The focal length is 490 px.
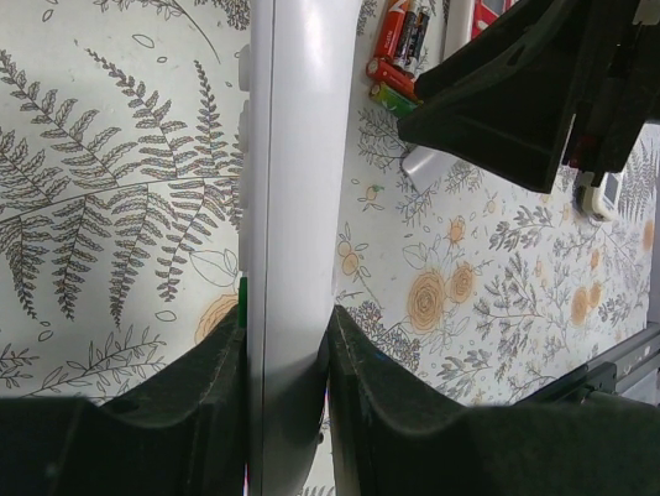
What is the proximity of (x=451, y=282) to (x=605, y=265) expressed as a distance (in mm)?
293

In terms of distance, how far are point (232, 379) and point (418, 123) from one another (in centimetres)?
18.9

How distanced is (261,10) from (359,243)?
0.205m

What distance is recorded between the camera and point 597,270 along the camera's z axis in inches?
20.78

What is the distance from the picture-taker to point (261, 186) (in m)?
0.084

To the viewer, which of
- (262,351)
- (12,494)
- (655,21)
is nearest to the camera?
(12,494)

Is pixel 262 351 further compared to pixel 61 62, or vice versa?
pixel 61 62

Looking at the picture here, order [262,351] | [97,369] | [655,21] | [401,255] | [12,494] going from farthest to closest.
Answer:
[401,255] > [97,369] > [655,21] > [262,351] > [12,494]

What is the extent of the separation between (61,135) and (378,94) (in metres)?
0.164

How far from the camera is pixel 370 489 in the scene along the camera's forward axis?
0.061 meters

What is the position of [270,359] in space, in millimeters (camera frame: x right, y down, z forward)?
(-12, 23, 99)

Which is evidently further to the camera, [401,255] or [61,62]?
[401,255]

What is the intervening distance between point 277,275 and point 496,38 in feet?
0.633

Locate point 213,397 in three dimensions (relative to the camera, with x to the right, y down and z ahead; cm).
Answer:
(-1.9, 2.5, 7.8)

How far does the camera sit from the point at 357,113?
265mm

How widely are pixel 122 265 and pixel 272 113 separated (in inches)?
5.07

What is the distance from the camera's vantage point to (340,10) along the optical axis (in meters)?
0.076

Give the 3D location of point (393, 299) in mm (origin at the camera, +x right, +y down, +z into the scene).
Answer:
(38, 32, 297)

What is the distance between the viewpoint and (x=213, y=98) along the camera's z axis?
20.4 cm

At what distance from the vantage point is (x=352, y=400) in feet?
0.265

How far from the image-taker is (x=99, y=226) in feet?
0.575

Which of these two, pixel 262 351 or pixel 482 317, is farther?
pixel 482 317

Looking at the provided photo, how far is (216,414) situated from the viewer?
7.4 cm
